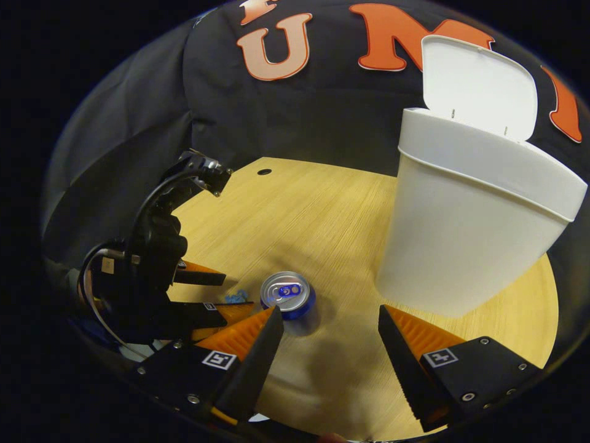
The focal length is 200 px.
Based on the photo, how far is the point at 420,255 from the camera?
18.0cm

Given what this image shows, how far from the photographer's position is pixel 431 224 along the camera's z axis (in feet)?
0.50

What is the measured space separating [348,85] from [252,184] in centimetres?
47.8

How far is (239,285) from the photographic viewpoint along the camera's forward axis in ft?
1.11

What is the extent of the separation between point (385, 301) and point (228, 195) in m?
0.56

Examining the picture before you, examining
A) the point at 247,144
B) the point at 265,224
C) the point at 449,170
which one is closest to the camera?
the point at 449,170

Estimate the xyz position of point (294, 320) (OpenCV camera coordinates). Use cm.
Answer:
(-0.4, 11.8, 18.6)

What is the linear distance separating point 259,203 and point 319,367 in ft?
1.56

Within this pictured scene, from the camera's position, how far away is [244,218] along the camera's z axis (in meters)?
0.51

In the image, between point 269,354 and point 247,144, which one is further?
point 247,144

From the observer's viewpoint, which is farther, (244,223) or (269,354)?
(244,223)

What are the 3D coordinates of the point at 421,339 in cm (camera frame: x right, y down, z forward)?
(6.9, 7.8, 7.5)

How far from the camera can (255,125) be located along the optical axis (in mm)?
749

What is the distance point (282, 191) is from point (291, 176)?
106 millimetres

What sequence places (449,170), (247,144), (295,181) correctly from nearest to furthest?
(449,170) < (295,181) < (247,144)

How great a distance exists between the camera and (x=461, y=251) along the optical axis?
14.3 cm

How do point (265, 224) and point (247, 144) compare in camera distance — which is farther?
point (247, 144)

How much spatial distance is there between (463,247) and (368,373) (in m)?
0.23

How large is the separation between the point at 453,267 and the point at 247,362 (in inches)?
8.58

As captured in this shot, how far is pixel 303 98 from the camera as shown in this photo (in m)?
0.54

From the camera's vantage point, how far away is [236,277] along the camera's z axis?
0.35m

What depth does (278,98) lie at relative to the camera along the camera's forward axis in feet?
1.92

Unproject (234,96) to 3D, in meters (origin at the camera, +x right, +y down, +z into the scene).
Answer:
(-0.285, -0.596, 0.653)
